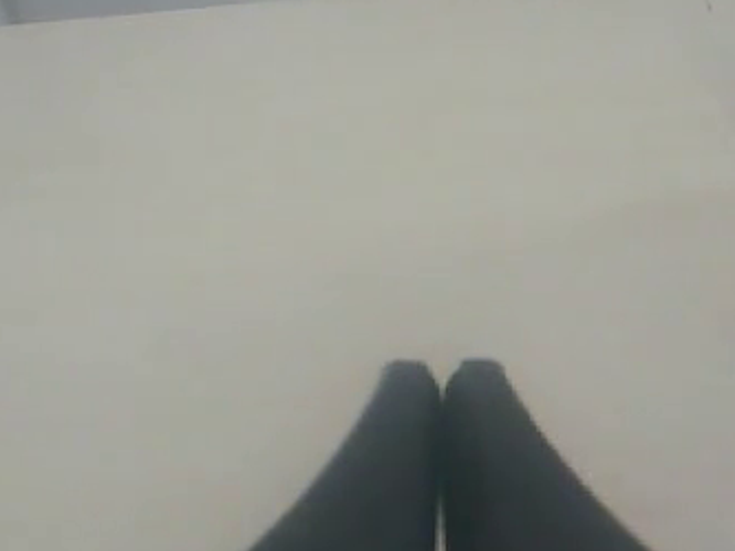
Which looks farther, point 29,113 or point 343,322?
point 29,113

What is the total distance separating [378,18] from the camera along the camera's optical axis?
24.63 inches

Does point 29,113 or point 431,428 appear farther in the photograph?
point 29,113

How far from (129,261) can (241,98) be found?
13.8 cm

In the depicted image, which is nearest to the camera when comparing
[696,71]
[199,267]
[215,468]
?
[215,468]

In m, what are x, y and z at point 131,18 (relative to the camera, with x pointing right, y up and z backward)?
(-0.140, 0.153, -0.650)

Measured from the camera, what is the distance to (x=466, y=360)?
0.39 metres

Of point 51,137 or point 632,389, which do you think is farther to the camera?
point 51,137

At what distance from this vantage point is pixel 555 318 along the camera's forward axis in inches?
15.91

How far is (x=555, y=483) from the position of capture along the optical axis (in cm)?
8.9

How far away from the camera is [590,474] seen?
0.34 meters

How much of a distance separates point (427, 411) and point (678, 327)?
30.8 centimetres

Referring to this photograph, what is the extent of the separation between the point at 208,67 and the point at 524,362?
0.944ft

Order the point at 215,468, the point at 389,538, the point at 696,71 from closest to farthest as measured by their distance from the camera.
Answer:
1. the point at 389,538
2. the point at 215,468
3. the point at 696,71

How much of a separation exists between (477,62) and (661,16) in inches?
4.51

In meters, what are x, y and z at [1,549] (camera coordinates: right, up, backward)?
(-0.109, -0.081, -0.348)

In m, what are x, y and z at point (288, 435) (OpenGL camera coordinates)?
(-0.026, -0.053, -0.371)

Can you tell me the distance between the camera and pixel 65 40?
63.4 centimetres

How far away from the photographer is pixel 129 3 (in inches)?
35.83

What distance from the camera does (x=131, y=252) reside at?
1.514 feet

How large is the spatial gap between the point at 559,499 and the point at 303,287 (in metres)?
0.35

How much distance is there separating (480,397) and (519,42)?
50.1 centimetres

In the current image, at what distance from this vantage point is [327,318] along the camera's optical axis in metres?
0.42
